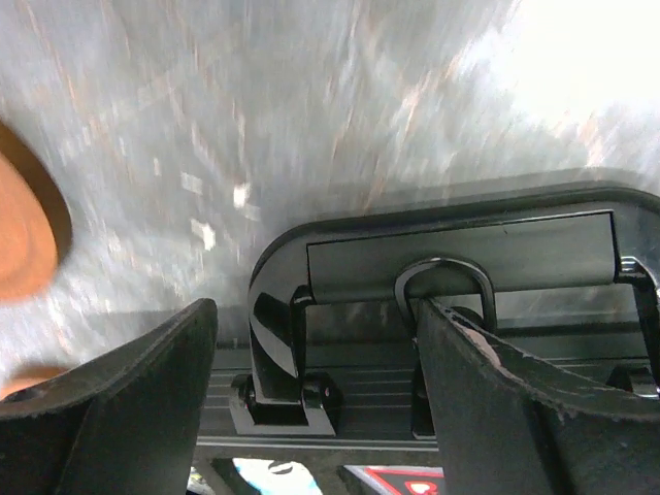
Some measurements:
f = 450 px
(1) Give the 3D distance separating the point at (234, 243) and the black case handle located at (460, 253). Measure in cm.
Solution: The distance is about 8.2 centimeters.
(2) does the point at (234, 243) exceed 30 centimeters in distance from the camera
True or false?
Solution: false
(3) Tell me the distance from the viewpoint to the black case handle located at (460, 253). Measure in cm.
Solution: About 13.4 centimeters from the camera.
